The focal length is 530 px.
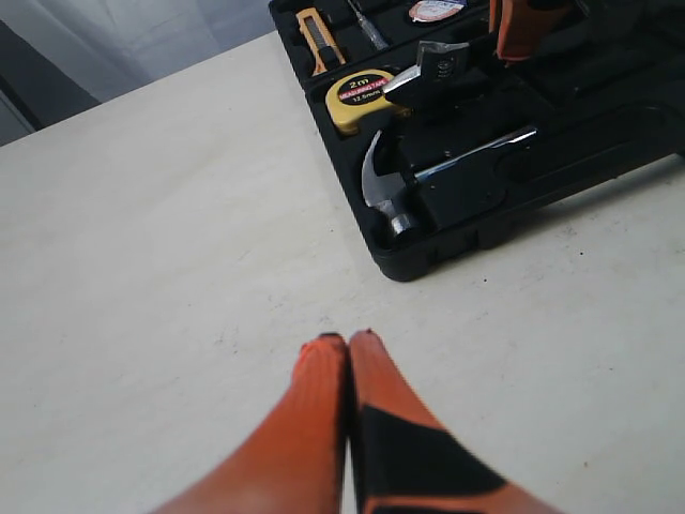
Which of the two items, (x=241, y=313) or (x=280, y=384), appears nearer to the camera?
(x=280, y=384)

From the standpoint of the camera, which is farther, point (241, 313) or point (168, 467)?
point (241, 313)

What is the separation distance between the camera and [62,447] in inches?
11.91

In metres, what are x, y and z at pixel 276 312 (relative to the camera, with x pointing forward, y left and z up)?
(0.326, 0.040, -0.049)

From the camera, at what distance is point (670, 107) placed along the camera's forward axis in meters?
0.298

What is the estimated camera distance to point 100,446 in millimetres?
296

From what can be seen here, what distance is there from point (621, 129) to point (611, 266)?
0.089 meters

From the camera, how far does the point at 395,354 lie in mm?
281

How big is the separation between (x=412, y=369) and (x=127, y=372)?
0.582 feet

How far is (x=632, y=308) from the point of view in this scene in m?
0.261

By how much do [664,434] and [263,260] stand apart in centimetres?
24.2

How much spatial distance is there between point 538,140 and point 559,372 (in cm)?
13.8

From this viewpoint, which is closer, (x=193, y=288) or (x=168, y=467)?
(x=168, y=467)

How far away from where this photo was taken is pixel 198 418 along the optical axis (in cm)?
29.0

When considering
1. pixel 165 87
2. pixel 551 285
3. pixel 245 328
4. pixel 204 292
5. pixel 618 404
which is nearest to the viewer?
pixel 618 404

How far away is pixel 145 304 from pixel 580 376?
273 millimetres

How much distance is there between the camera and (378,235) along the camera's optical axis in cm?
30.4

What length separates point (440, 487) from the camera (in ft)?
0.203

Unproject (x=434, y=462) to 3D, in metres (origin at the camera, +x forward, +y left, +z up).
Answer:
(0.068, -0.012, -0.029)

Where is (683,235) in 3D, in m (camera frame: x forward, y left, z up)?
(0.282, -0.181, -0.001)

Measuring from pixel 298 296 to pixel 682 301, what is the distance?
0.672 ft

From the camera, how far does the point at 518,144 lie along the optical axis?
31.8cm

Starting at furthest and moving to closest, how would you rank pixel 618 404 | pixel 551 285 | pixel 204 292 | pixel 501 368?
1. pixel 204 292
2. pixel 551 285
3. pixel 501 368
4. pixel 618 404
